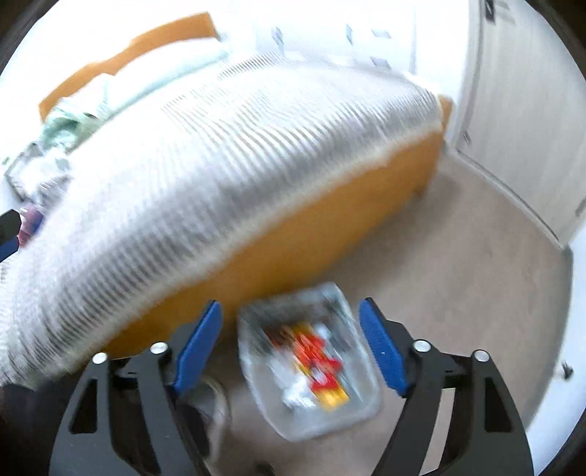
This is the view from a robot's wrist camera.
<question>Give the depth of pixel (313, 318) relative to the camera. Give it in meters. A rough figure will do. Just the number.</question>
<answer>0.58</answer>
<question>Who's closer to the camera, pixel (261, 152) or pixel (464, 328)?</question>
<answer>pixel (261, 152)</answer>
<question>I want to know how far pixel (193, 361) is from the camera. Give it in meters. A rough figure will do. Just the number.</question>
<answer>0.08</answer>
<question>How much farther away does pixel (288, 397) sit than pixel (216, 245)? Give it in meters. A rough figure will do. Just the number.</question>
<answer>0.17</answer>
